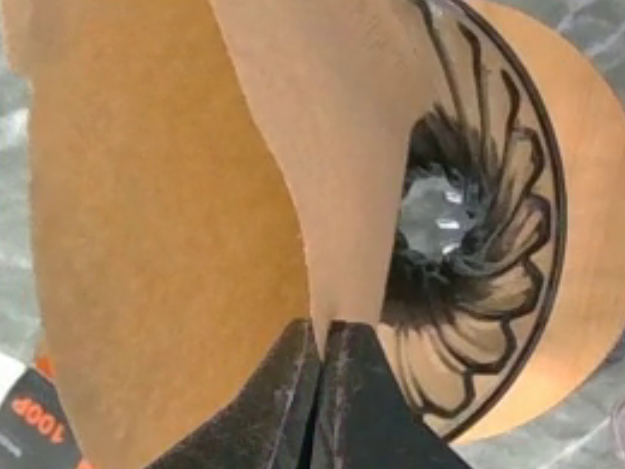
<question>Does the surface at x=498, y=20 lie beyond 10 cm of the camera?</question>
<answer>yep</answer>
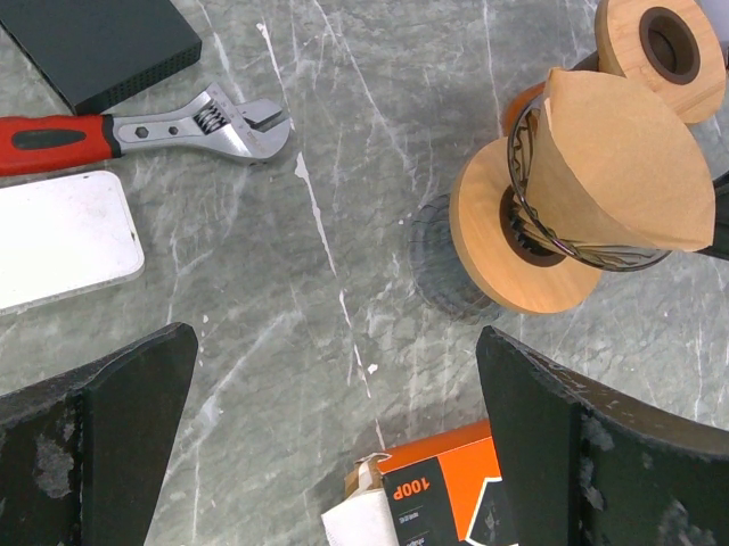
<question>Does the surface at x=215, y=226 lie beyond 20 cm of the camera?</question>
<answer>yep</answer>
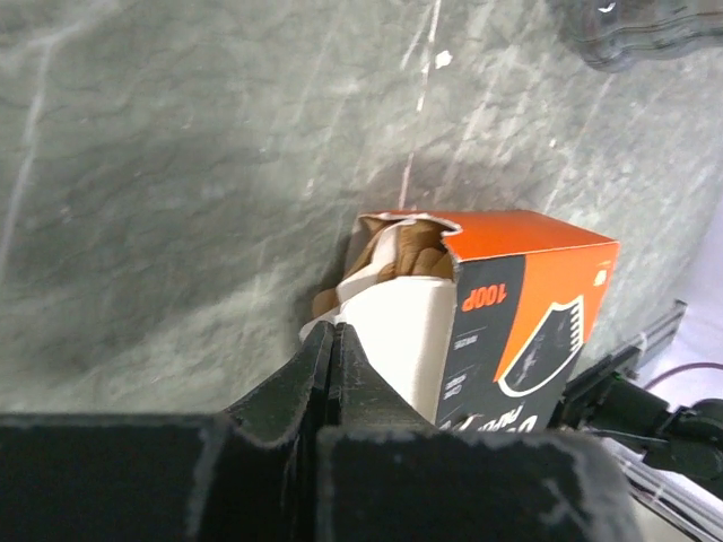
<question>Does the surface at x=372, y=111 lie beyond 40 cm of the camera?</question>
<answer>nope</answer>
